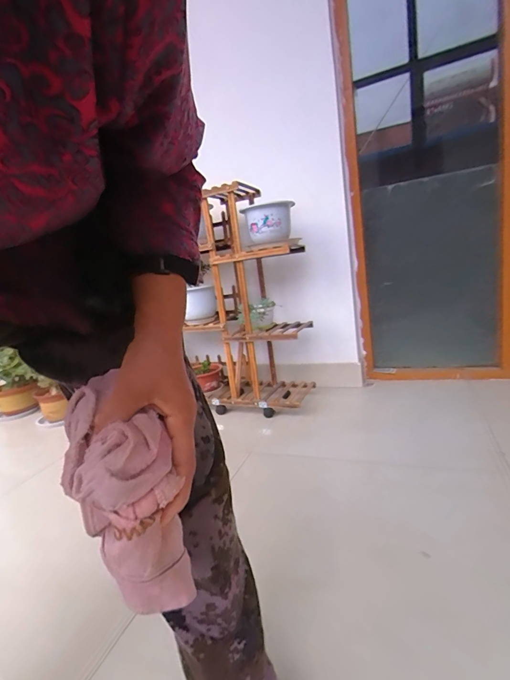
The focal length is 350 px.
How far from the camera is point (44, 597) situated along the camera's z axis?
6.035 ft

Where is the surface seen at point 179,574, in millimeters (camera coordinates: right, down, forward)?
(-61, 190, 281)

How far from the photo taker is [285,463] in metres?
1.444

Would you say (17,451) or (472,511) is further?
(17,451)

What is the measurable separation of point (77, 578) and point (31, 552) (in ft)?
0.967

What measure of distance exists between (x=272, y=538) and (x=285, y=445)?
46.6 cm

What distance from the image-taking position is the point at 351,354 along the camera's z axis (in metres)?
1.866

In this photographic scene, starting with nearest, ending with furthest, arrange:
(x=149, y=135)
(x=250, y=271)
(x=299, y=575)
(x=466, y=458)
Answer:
1. (x=149, y=135)
2. (x=299, y=575)
3. (x=466, y=458)
4. (x=250, y=271)

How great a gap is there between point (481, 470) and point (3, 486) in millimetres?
2469

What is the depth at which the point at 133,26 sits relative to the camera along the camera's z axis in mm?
161

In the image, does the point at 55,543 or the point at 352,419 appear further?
the point at 55,543

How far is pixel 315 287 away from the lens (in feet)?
6.304

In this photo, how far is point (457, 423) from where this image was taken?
1350 mm

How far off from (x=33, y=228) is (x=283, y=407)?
1.471m

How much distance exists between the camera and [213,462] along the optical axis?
40.2 centimetres

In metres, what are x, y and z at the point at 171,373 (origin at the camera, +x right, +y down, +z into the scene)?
(-0.068, 0.027, 0.282)

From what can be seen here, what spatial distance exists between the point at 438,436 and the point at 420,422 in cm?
13.9

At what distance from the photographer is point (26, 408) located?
6.890ft

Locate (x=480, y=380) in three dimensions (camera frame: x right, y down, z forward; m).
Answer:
(1.130, 0.204, 1.736)

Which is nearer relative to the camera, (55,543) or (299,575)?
(299,575)

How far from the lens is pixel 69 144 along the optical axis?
0.181m

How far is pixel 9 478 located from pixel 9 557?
0.438 metres

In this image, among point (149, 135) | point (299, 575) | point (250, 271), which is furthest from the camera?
point (250, 271)
